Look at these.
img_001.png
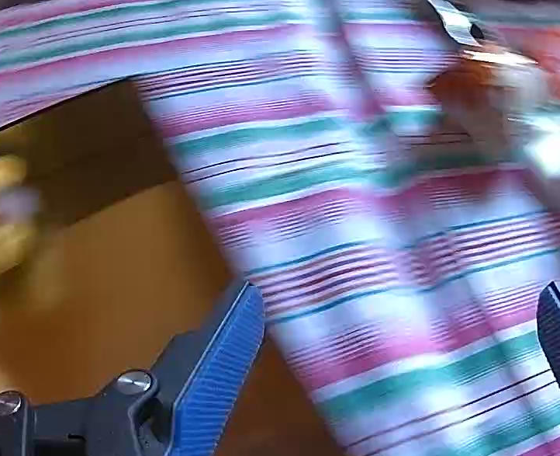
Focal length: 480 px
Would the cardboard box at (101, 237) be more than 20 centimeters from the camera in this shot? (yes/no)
Yes

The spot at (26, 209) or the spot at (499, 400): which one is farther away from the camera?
spot at (26, 209)

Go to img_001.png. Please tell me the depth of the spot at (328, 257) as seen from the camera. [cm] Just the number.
26.0

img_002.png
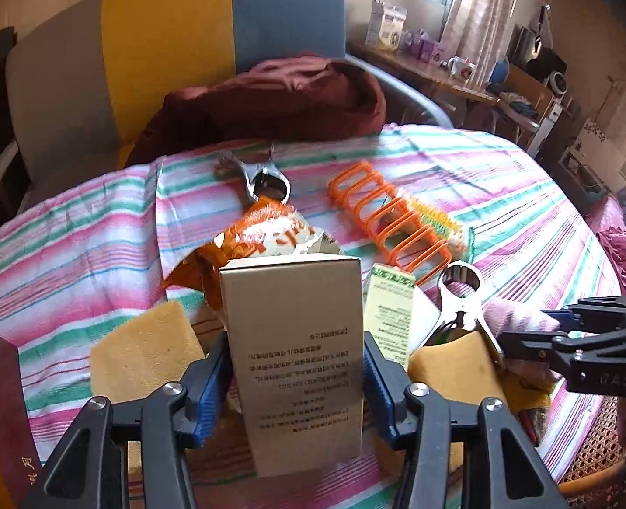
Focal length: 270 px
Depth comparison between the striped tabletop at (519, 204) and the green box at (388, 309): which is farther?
striped tabletop

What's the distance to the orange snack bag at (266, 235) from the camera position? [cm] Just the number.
15.3

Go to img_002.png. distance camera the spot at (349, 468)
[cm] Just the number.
12.5

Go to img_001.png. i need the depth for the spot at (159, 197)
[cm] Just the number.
28.6

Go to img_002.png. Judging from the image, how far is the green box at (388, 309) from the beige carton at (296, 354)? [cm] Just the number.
7.2

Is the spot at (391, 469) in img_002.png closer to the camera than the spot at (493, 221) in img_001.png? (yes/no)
Yes

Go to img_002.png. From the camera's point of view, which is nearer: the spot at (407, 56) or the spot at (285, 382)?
spot at (285, 382)

